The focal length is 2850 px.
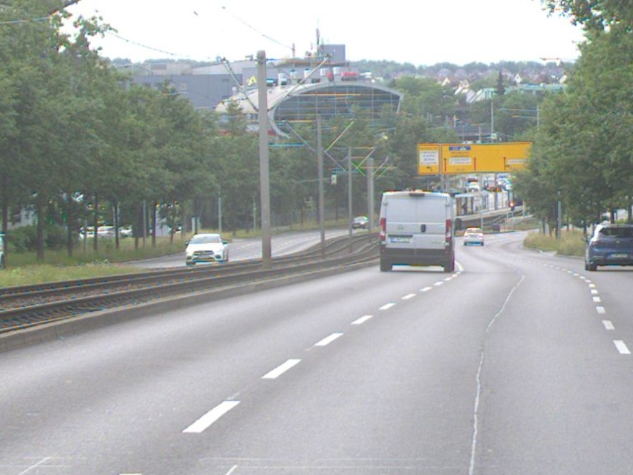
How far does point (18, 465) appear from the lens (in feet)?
53.2

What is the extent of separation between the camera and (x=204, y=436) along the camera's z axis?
1824 cm

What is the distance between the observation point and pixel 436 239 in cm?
7874

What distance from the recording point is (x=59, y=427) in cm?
1882
